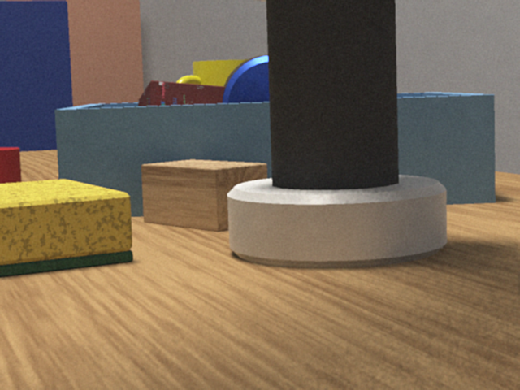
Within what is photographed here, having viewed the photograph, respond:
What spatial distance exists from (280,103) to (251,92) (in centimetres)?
24.3

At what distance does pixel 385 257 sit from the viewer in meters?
0.490

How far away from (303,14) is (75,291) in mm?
172

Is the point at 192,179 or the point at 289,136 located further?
the point at 192,179

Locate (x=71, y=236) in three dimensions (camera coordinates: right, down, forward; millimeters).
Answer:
(-93, 20, 509)

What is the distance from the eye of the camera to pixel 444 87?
12.529 feet

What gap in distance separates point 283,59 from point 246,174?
0.136 metres

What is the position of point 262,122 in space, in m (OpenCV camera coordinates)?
(0.001, -0.050, 0.706)

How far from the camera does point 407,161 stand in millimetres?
713

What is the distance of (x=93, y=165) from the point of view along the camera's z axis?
0.704m

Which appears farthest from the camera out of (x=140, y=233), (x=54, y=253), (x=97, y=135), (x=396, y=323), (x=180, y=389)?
(x=97, y=135)

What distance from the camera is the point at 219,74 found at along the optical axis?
42.45 inches

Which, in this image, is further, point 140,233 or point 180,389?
point 140,233

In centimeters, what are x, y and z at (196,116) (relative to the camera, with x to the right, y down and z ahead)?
(-4.3, -5.3, 70.3)

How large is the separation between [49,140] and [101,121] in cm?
187.6

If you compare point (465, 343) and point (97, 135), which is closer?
point (465, 343)

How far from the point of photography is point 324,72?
1.645 feet

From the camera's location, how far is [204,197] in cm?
62.9

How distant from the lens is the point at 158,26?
4598mm

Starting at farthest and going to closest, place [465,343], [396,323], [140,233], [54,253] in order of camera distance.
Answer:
[140,233], [54,253], [396,323], [465,343]

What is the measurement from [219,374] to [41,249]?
0.209 m

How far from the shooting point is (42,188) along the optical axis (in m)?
0.559

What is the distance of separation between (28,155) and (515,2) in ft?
8.514
